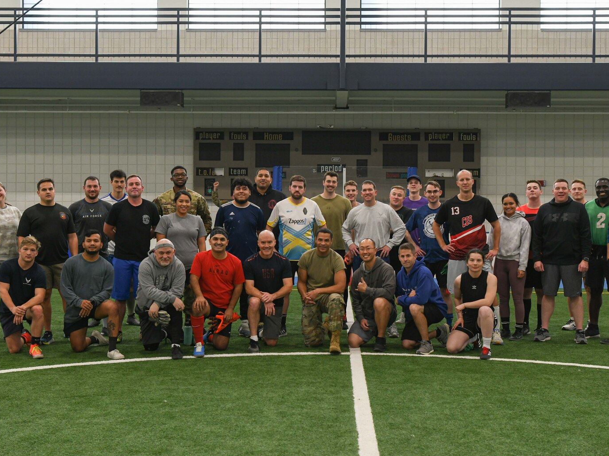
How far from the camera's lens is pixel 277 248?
8519 millimetres

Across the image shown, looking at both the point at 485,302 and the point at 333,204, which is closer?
the point at 485,302

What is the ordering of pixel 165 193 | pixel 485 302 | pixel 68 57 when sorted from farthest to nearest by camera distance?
pixel 68 57 > pixel 165 193 > pixel 485 302

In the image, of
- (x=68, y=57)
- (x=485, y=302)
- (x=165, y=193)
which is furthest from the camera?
(x=68, y=57)

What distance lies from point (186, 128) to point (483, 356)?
10.5 metres

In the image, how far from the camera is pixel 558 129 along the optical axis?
610 inches

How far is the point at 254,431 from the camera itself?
4619 millimetres

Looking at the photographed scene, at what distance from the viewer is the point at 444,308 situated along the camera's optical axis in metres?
7.28

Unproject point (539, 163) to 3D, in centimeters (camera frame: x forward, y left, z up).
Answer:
(1551, -526, 144)

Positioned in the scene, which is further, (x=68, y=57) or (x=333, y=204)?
(x=68, y=57)

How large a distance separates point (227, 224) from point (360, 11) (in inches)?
347

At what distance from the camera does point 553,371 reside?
20.9 ft

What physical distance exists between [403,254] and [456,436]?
9.47 ft

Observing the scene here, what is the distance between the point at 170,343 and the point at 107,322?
760 mm

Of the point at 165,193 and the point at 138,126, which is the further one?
the point at 138,126

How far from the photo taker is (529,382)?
5.95 m

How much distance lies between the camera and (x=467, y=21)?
16.0 meters

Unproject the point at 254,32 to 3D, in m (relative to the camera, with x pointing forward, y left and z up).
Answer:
(15.55, 1.13, 4.42)

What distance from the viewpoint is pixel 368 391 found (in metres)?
5.59

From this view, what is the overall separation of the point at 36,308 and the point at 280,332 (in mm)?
2561

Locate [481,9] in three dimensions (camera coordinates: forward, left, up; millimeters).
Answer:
(13690, -3513, 4341)

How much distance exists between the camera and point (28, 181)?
1565 cm

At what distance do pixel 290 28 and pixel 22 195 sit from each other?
719 centimetres
